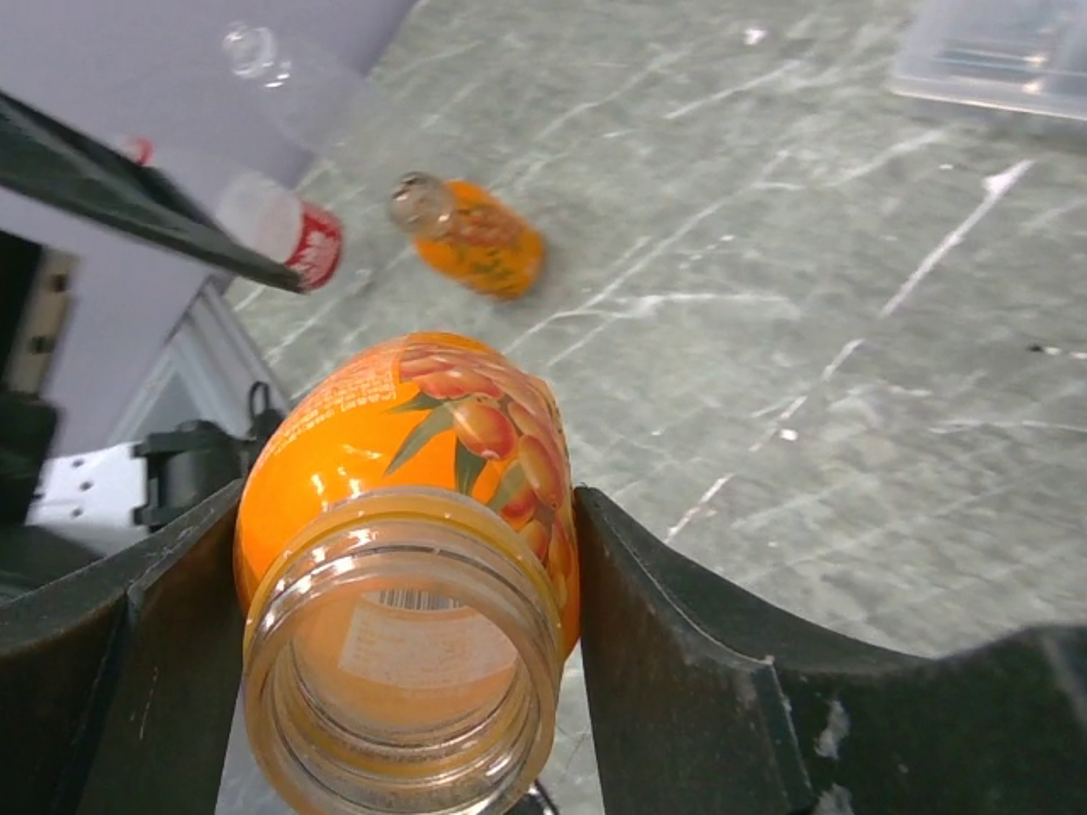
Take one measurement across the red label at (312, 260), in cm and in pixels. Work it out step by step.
Real size ≈ 6.5 cm
Edge pixels: (304, 289), (327, 211)
Size in the image = √((327 - 304)² + (289 - 211)²) = 81 px
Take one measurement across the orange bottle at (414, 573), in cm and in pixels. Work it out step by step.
Real size ≈ 5.4 cm
Edge pixels: (236, 573), (576, 573)
Size in the image = 576 - 236 = 340 px
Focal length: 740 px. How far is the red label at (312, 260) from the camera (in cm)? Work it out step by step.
Depth = focal length × real size / size in the image = 740 × 6.5 / 81 = 59.4 cm
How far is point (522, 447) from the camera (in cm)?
11.7
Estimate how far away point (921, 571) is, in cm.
35.7
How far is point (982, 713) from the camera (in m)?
0.038
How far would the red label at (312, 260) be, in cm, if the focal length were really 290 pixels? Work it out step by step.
Depth = focal length × real size / size in the image = 290 × 6.5 / 81 = 23.3 cm
